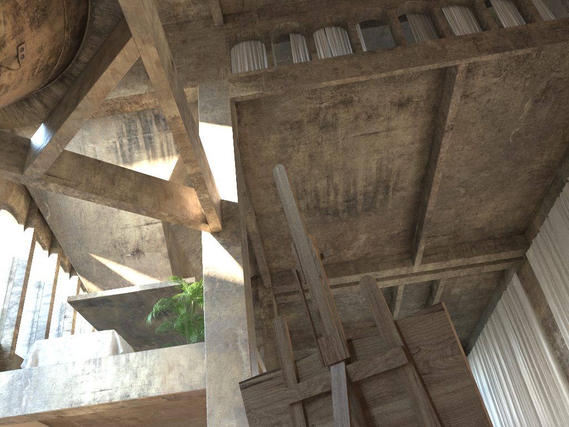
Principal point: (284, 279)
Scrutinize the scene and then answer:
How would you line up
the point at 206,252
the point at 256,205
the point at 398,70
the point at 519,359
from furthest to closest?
the point at 519,359, the point at 256,205, the point at 398,70, the point at 206,252

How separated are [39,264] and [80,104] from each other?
4253 centimetres

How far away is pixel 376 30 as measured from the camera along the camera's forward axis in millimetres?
13610

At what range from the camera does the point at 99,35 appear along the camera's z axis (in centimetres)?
545

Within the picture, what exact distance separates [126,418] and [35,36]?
6793 millimetres

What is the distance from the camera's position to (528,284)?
1571 centimetres

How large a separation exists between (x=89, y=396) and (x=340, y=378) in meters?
6.46

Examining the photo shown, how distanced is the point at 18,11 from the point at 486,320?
19282 millimetres

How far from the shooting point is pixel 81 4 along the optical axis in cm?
504

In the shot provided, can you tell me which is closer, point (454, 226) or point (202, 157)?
point (202, 157)

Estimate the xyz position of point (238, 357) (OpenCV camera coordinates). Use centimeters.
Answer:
(-62, 105, 654)

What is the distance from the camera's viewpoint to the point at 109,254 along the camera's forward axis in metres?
10.3

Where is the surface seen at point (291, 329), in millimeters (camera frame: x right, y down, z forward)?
(279, 2025, 19628)

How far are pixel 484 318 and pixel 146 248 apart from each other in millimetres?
14994

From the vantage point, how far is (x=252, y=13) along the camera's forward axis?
34.7 feet

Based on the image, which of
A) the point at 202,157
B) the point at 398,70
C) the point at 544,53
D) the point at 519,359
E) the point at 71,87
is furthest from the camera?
the point at 519,359

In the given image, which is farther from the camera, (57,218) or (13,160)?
(57,218)

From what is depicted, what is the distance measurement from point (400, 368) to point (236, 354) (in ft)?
17.9

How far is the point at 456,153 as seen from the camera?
12.0 meters

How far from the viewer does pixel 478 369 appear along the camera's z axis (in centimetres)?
2127

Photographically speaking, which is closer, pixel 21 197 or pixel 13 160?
pixel 13 160

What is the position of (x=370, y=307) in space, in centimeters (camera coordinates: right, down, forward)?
(23, 8, 132)

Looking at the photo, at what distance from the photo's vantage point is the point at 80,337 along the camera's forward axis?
8172 millimetres
